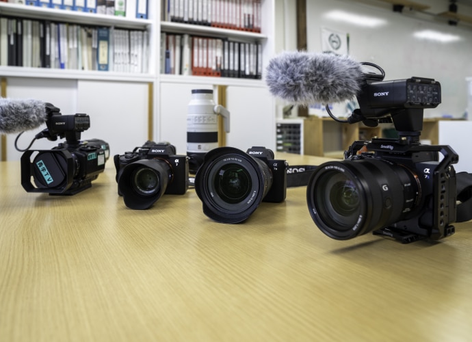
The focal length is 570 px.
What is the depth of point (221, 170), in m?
1.00
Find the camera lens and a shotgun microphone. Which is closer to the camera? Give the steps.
Camera lens: at (360, 195), depth: about 77.1 cm
Shotgun microphone: at (314, 77), depth: about 88.1 cm
Compare the depths: 77.1 < 88.1
Answer: camera lens
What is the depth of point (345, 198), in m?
0.84
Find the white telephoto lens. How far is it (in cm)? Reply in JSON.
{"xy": [201, 123], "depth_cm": 137.5}
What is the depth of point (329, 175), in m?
0.85
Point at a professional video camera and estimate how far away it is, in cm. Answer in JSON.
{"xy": [388, 171], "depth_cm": 82.0}
